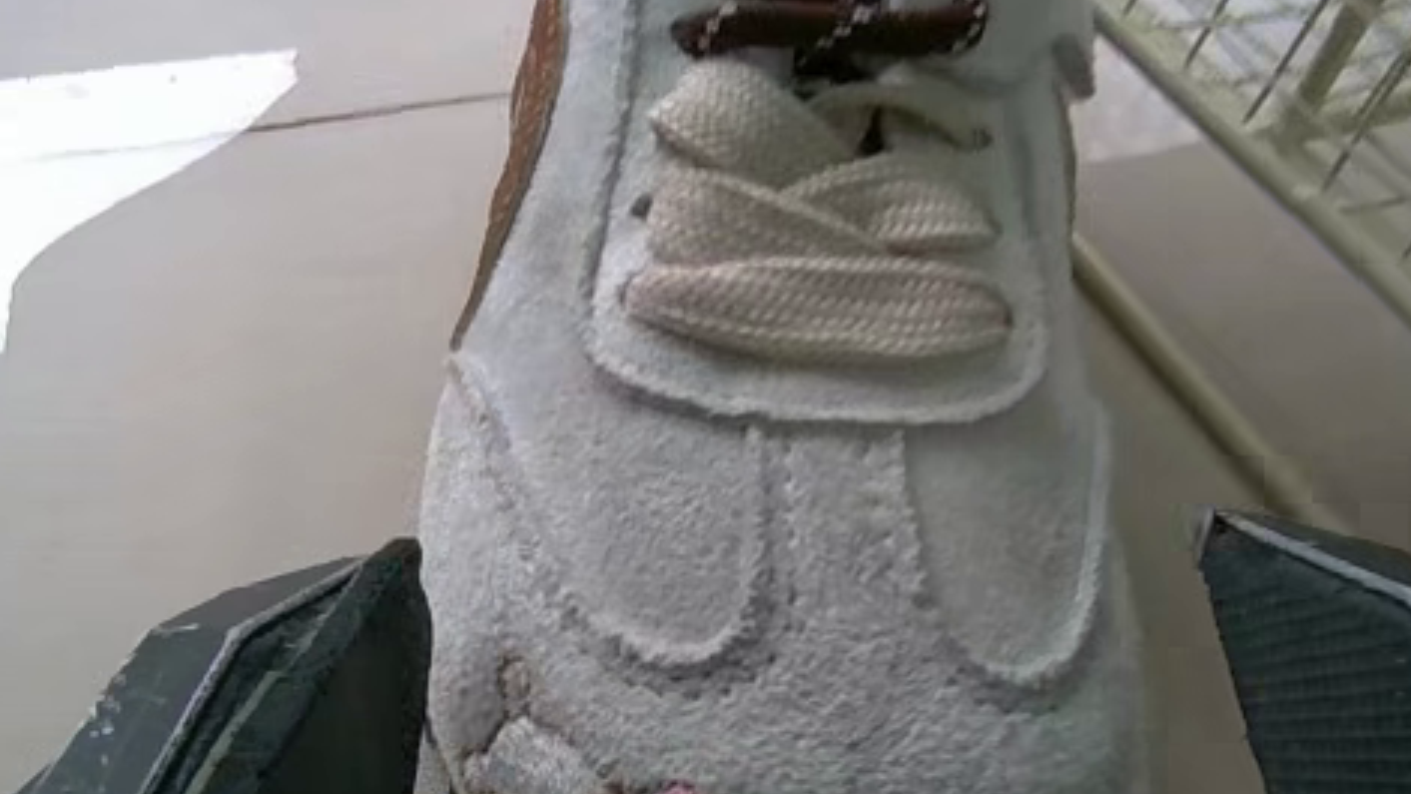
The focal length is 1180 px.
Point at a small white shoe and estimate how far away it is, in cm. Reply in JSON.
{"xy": [786, 690], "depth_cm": 10.1}
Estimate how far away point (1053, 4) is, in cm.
13.4
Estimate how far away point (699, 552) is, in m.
0.107
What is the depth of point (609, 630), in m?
0.107
